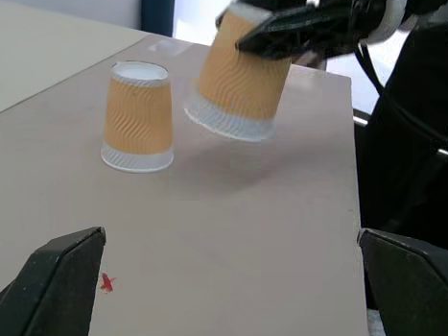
[request] I'm curious how wide the standing cup at (138, 115) is. I need it in millimetres.
[reply] 61
[request] Estimate the physical length of the standing cup at (138, 115) from the picture. I need it in millimetres.
[reply] 101
[request] Depth of the held cup at (243, 82) from the viewer in millimetres?
[reply] 304
[request] How far does the standing cup at (138, 115) lie from the point of view of this shot in millimetres?
[reply] 335
